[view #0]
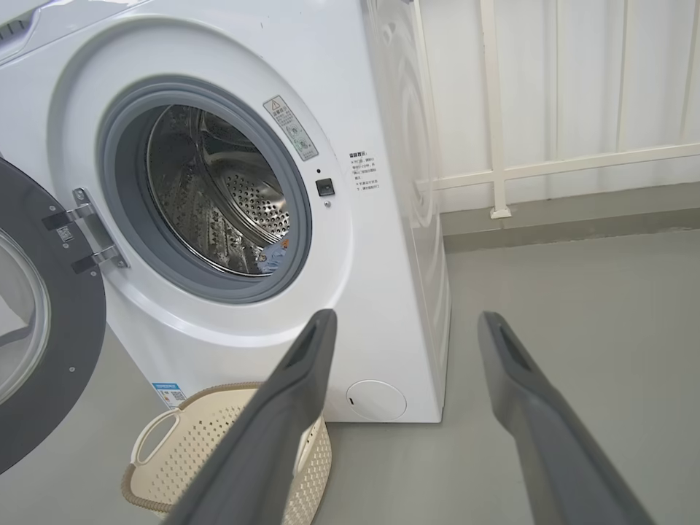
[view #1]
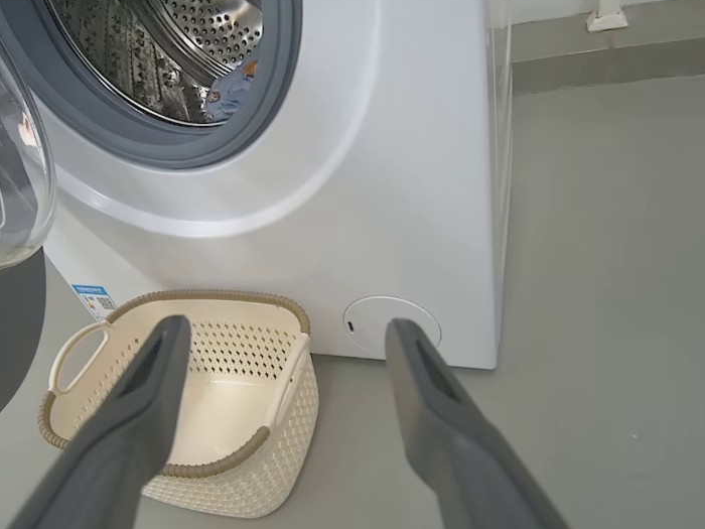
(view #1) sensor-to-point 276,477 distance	0.432 m
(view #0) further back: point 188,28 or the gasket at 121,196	The gasket at 121,196
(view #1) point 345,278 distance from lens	0.492 m
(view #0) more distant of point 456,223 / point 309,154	Point 456,223
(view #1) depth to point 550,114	0.957 m
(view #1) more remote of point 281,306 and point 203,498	Point 281,306
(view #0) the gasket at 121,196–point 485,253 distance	0.962 m
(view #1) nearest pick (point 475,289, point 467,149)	Point 467,149
